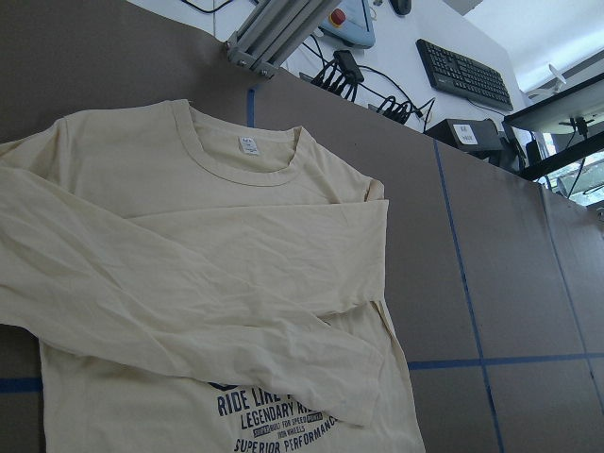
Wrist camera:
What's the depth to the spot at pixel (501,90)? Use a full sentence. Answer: The camera is separated from the spot at pixel (501,90) by 1427 millimeters.
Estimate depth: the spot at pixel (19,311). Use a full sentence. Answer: The distance from the camera to the spot at pixel (19,311) is 321 millimeters.
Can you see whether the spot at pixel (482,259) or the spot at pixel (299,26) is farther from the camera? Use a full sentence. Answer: Depth comparison of the spot at pixel (482,259) and the spot at pixel (299,26): the farther is the spot at pixel (482,259).
